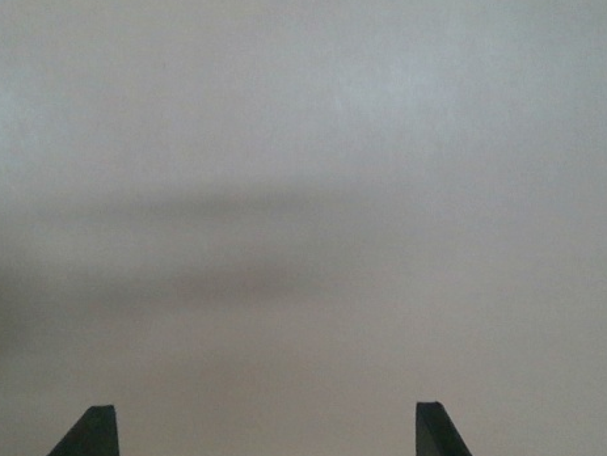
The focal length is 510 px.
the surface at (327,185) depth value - 23.5 in
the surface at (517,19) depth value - 21.7 in
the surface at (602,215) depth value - 23.2 in
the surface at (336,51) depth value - 22.3 in
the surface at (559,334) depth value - 24.4 in
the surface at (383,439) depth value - 25.9 in
